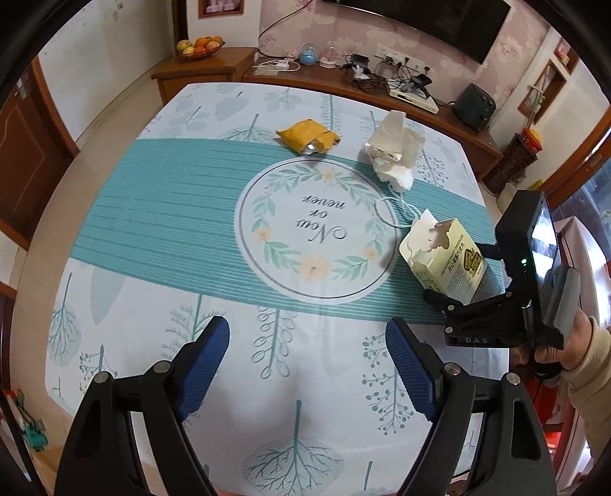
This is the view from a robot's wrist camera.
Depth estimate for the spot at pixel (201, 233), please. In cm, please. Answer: around 24.5 cm
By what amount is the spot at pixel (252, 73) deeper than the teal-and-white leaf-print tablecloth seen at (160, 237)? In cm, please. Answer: around 73.4 cm
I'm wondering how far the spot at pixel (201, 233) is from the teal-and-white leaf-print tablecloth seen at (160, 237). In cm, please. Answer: around 5.3 cm
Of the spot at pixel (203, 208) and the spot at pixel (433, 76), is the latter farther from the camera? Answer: yep
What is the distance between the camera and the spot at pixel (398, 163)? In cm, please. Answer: around 29.0 cm
